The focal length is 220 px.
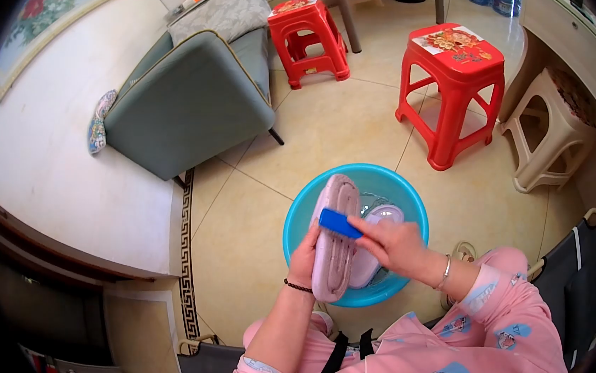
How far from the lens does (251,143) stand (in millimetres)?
1246

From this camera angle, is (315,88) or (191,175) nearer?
(315,88)

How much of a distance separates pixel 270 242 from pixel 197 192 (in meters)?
0.65

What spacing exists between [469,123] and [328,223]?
0.93m

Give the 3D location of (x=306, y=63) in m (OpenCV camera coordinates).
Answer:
(0.044, -0.704, 1.115)

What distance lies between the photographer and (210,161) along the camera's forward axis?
4.390 feet

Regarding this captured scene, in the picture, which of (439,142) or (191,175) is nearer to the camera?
(439,142)

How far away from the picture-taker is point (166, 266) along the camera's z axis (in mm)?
967

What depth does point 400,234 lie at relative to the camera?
0.937ft

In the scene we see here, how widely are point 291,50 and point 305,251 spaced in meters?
1.44

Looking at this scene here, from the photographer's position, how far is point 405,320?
421 millimetres

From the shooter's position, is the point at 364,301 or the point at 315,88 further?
the point at 315,88

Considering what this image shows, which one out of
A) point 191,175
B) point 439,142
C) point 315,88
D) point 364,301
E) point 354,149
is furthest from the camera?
point 191,175

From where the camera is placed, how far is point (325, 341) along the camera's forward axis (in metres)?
0.40

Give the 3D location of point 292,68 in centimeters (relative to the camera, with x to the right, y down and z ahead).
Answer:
(-4.0, -68.9, 114.6)

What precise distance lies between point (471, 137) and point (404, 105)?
1.059 ft

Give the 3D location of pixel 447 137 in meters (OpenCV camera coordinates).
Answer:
(0.529, -0.170, 0.628)

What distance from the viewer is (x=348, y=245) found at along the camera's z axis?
1.256 feet

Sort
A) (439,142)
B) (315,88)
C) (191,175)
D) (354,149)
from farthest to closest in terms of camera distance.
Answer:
(191,175)
(315,88)
(354,149)
(439,142)

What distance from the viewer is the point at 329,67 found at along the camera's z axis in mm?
1108

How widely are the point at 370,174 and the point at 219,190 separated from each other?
89.9 centimetres

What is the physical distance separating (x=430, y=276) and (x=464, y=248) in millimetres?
532

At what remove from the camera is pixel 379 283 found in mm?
496
